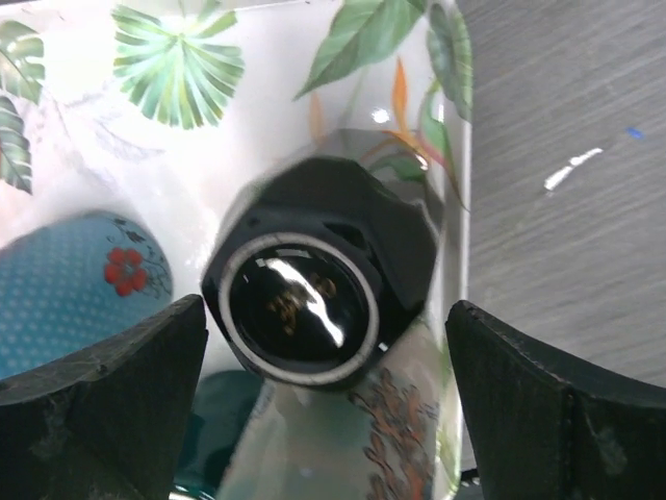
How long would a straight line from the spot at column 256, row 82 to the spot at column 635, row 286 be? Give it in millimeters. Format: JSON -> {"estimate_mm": 209}
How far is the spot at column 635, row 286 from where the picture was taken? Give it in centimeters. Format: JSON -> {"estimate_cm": 21.6}
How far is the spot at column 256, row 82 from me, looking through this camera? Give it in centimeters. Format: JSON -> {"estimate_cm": 22.0}
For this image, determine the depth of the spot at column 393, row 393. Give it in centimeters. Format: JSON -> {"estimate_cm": 18.1}
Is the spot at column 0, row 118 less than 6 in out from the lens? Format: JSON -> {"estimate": false}
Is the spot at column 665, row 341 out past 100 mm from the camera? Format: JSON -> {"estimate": true}
